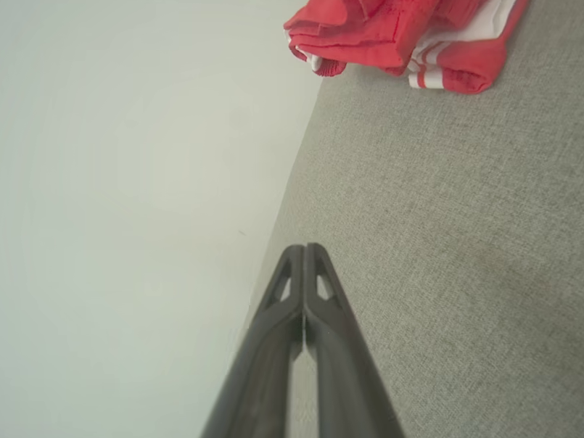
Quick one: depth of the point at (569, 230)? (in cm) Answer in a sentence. It's about 12.8 cm away.
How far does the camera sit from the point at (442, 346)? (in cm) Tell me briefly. Close to 16.8 cm.
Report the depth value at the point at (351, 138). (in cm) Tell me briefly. Depth: 31.6 cm.
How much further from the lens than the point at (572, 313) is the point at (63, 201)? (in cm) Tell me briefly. Just about 46.9 cm.
